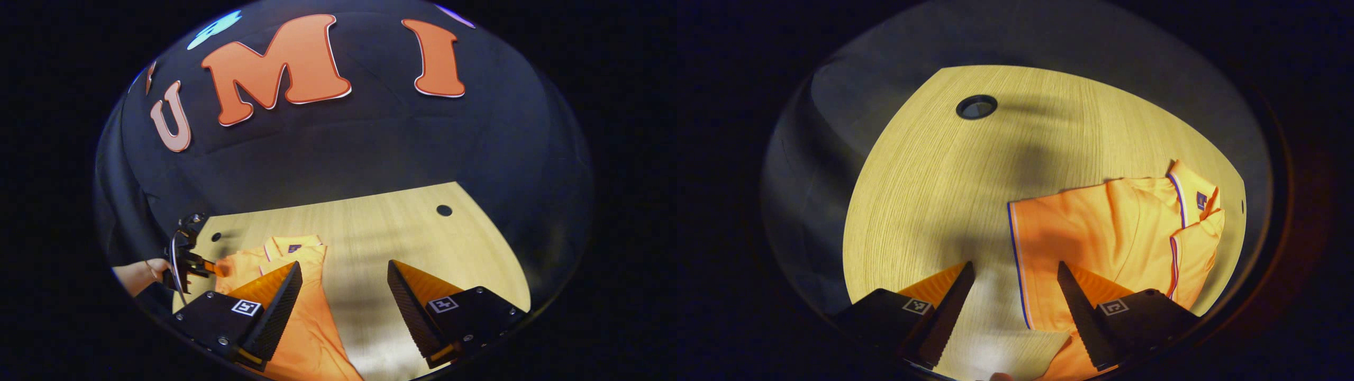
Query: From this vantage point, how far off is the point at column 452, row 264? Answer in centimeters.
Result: Looks like 30.5 cm.
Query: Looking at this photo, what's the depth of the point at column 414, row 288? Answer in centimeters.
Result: 8.8 cm.
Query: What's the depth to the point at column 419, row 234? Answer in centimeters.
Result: Around 41.4 cm.
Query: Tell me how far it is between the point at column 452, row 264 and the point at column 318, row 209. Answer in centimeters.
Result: That's roughly 46.4 cm.
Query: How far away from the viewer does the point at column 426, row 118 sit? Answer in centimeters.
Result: The point at column 426, row 118 sits about 35.7 cm away.
